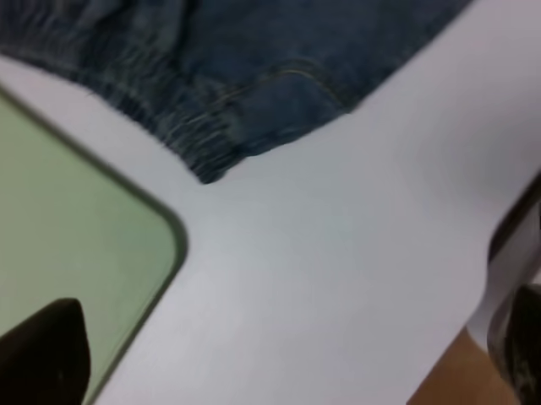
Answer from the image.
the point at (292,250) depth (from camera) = 0.384 m
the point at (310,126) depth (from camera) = 0.393 m
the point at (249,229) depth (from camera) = 0.393 m
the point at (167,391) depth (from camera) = 0.397 m
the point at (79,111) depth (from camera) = 0.430 m
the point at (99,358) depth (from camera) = 0.407 m
